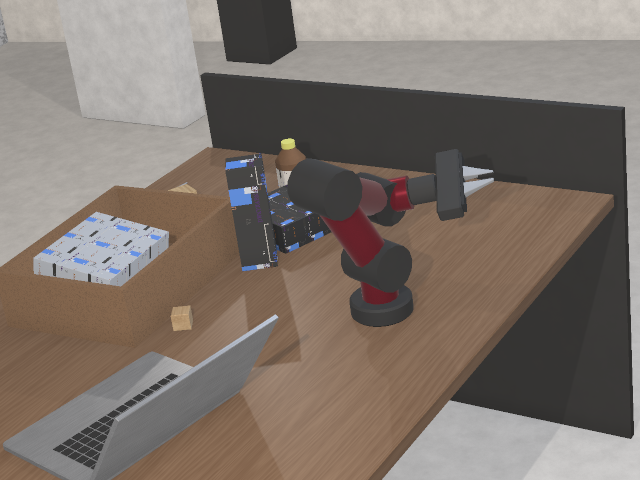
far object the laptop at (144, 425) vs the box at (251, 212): box
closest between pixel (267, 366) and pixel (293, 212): pixel (267, 366)
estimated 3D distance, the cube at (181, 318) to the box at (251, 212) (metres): 0.27
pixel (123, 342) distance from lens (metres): 2.45
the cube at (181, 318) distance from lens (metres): 2.47
